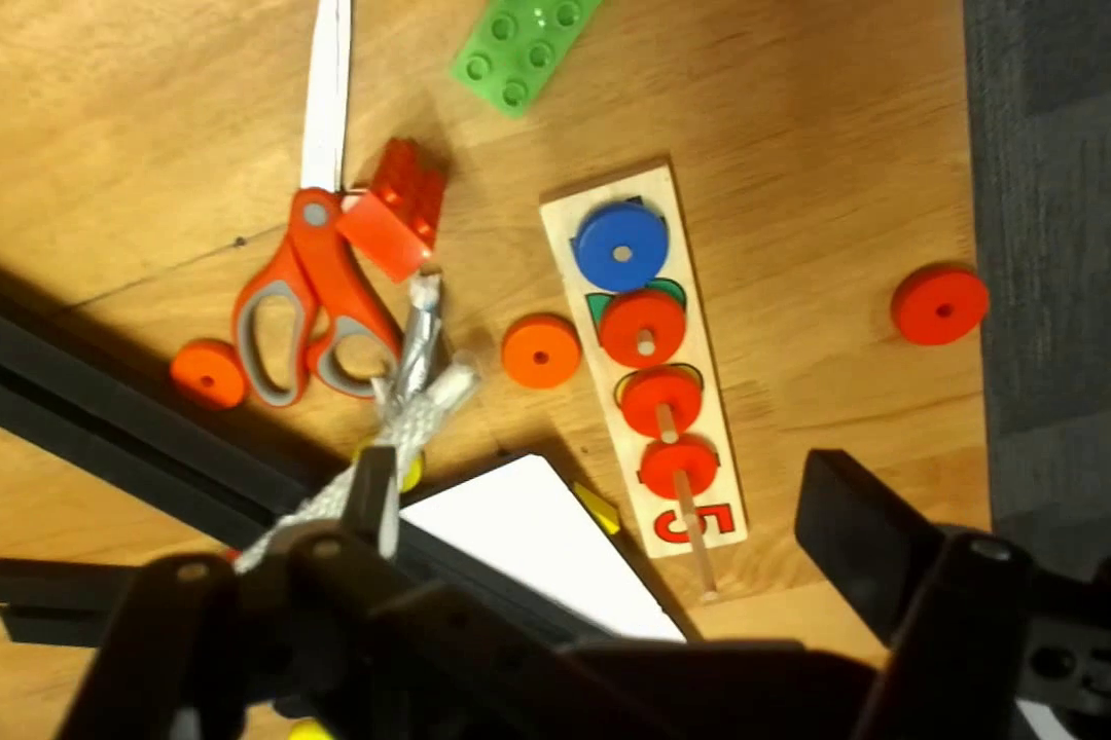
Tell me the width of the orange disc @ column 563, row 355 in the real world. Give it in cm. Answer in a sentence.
The true width of the orange disc @ column 563, row 355 is 4 centimetres.
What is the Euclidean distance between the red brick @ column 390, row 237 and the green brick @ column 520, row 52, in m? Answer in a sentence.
Measured point to point, the red brick @ column 390, row 237 and the green brick @ column 520, row 52 are 0.08 metres apart.
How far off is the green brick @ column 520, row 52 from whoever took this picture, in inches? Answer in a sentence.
The depth of the green brick @ column 520, row 52 is 11 inches.
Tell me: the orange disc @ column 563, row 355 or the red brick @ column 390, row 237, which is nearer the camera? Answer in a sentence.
For the orange disc @ column 563, row 355 versus the red brick @ column 390, row 237, closer to the camera is the red brick.
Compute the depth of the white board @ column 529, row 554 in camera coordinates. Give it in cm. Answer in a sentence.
Relative to the camera, the white board @ column 529, row 554 sits at a depth of 41 centimetres.
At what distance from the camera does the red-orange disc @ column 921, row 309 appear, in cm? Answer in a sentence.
The distance between the lens and the red-orange disc @ column 921, row 309 is 33 centimetres.
